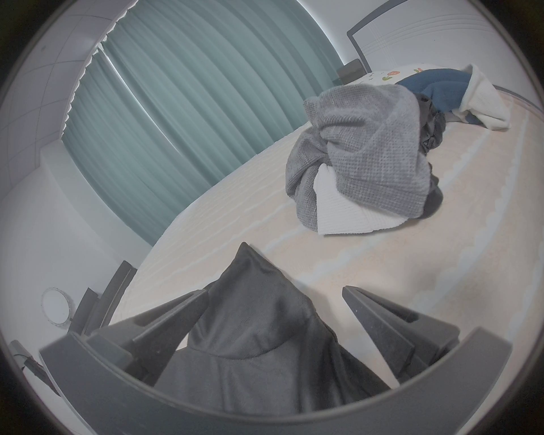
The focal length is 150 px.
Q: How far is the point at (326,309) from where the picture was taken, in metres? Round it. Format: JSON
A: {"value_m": 0.11}
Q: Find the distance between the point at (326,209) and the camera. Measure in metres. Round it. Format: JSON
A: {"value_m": 0.16}
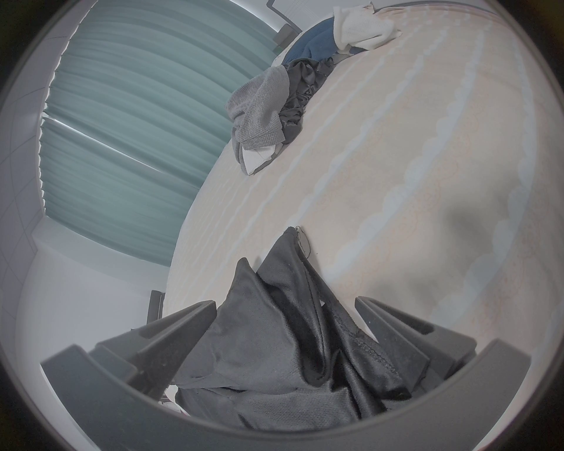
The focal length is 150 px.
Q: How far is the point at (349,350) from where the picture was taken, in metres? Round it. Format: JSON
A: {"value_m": 0.08}
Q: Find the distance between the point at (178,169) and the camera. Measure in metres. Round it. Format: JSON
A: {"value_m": 1.34}
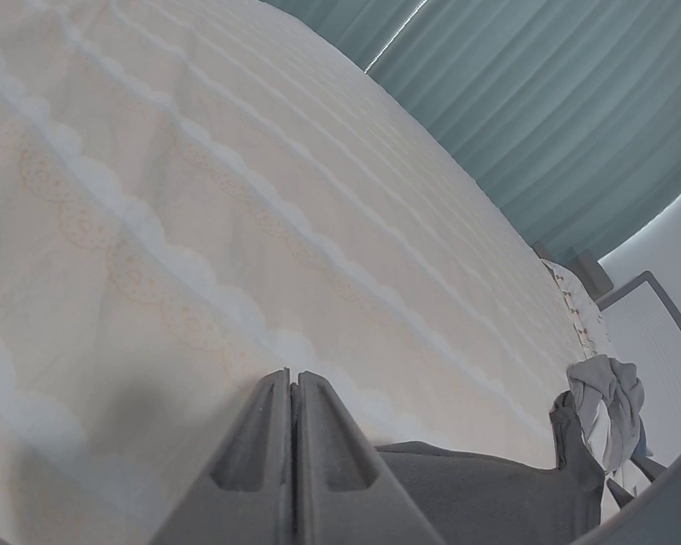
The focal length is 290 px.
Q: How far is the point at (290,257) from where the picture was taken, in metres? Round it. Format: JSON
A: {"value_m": 0.15}
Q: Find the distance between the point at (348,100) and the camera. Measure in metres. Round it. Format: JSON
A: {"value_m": 0.43}
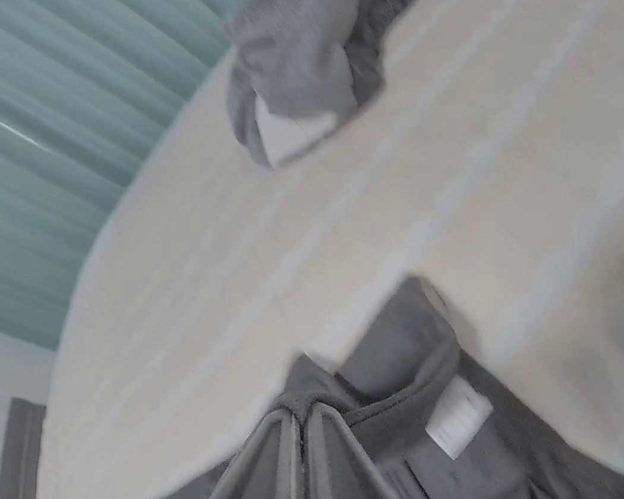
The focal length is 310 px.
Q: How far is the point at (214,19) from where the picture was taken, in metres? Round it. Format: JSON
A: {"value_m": 1.16}
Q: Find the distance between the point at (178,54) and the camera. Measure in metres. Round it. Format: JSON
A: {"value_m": 1.19}
